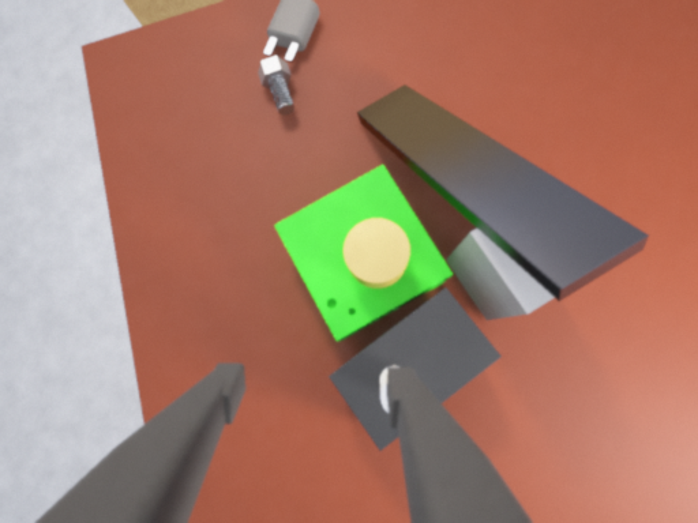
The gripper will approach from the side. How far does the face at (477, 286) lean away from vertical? Approximately 0 degrees.
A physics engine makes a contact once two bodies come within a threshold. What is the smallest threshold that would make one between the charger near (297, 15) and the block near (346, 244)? Approximately 14.8 centimeters.
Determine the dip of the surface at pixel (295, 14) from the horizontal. Approximately 0 degrees.
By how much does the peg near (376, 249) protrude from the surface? Approximately 2.8 centimeters.
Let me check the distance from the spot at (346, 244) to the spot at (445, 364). Approximately 10.0 centimeters.
